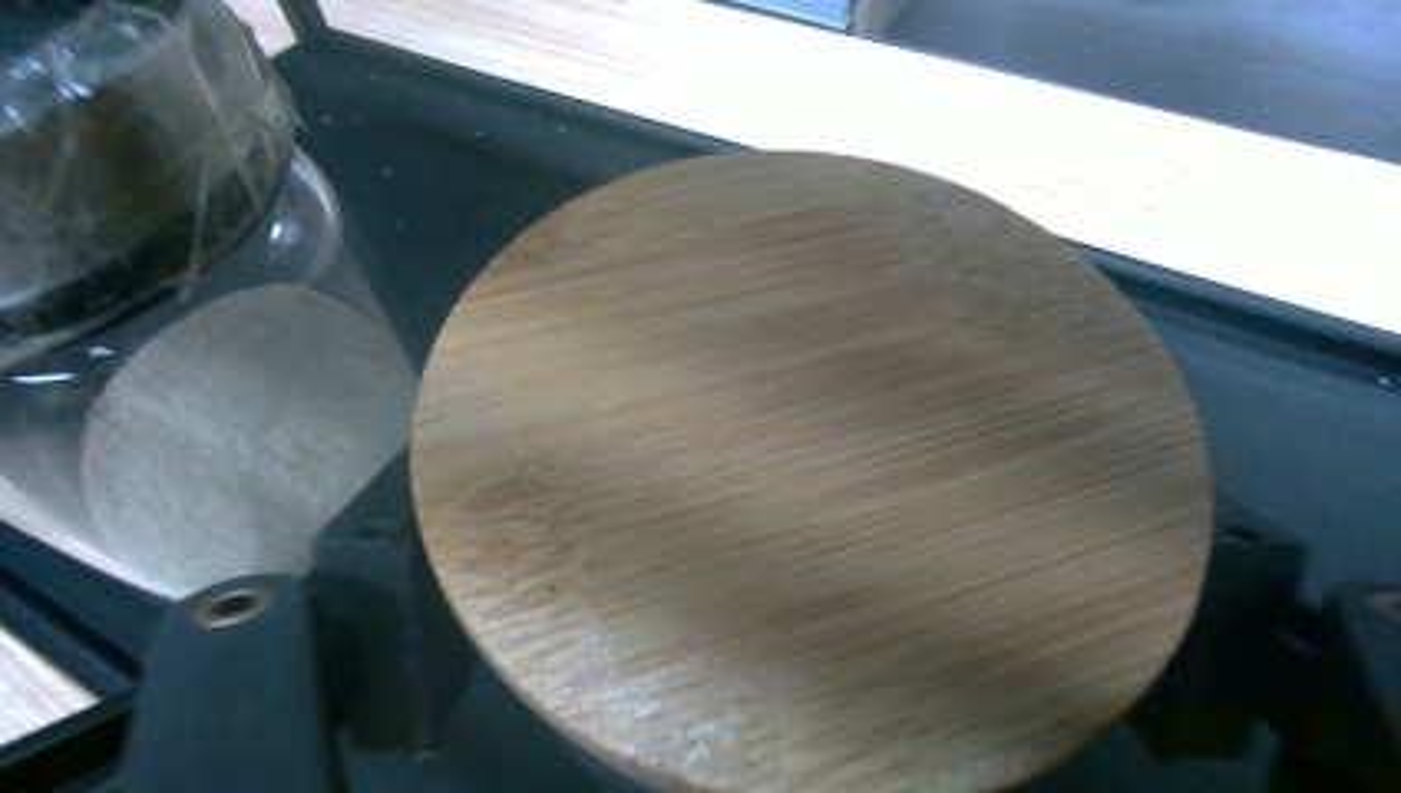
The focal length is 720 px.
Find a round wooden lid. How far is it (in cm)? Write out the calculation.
Location: (811, 474)
Edges: (411, 472), (1207, 472)
Apparent span = 1207 - 411 = 796 px
Real span ≈ 5.8 cm
Depth = focal length · real span / apparent span = 720 · 5.8 / 796 = 5.2 cm
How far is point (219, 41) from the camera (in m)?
0.074
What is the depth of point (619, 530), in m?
0.049
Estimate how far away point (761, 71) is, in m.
0.281
